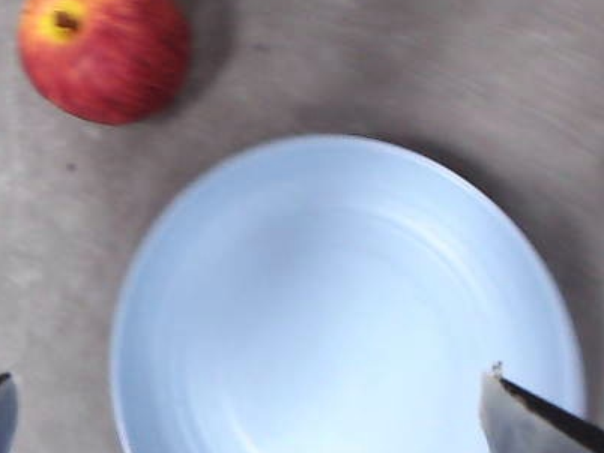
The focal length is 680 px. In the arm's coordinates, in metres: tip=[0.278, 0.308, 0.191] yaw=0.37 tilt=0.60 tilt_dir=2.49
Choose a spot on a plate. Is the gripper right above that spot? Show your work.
Plate: at (350, 374)
Spot straight below the gripper: (391, 372)
Gap right in the picture ≈ -0.019 m
Gap up in the picture ≈ -0.001 m
Picture right, in the arm's axes = (cos(yaw), sin(yaw)) = (cos(0.37), sin(0.37)) = (0.932, 0.362)
Picture up, in the arm's axes = (-sin(yaw), cos(yaw)) = (-0.362, 0.932)
Move = gap right · picture right + gap up · picture up = -0.019 · (0.932, 0.362) + (-0.001) · (-0.362, 0.932) = (-0.017, -0.008) m
Goal = tip + move = (0.278, 0.308) + (-0.017, -0.008) = (0.261, 0.300) m
Distance to move = √((-0.017)² + (-0.008)²) = 0.019 m
Lined up (within 0.02 m)? 0.019 < 0.02, so yes
